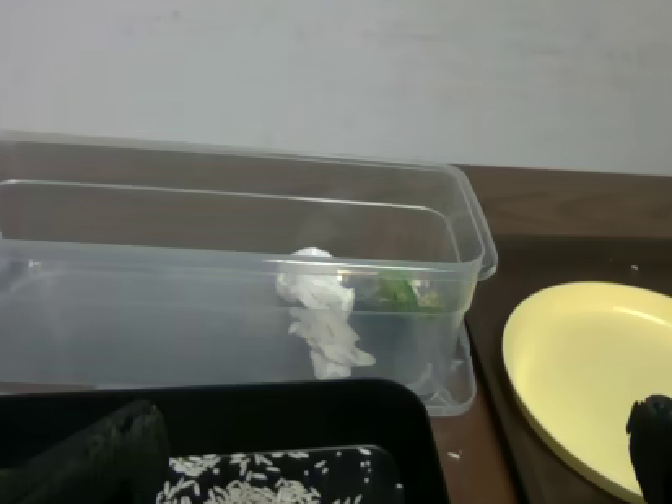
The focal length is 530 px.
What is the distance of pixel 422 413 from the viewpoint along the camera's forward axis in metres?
0.252

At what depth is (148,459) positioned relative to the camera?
0.096 metres

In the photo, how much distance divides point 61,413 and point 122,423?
199 mm

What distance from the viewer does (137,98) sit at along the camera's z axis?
571 millimetres

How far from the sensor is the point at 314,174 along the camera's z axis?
36.0cm

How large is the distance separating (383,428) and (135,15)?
1.527 ft

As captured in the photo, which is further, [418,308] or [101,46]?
[101,46]

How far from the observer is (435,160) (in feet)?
1.979

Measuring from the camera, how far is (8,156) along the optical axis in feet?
1.174

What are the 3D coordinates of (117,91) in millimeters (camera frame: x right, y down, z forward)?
(-223, -166, 569)

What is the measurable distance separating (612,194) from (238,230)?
422mm

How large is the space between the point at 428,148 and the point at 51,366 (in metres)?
0.432

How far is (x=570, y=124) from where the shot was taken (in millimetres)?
579

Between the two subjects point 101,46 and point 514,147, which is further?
point 514,147

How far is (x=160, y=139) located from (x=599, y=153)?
1.652ft

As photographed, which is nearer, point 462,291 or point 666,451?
point 666,451

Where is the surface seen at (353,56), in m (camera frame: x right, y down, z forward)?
(0.019, -0.204, 0.545)

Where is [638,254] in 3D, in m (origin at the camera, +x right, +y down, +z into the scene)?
(0.269, 0.002, 0.443)

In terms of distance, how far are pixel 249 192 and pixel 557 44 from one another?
38.2cm

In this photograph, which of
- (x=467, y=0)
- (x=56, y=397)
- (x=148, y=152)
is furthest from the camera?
(x=467, y=0)

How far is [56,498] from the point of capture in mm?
73

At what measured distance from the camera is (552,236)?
0.450 metres

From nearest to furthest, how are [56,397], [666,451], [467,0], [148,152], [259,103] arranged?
[666,451]
[56,397]
[148,152]
[467,0]
[259,103]
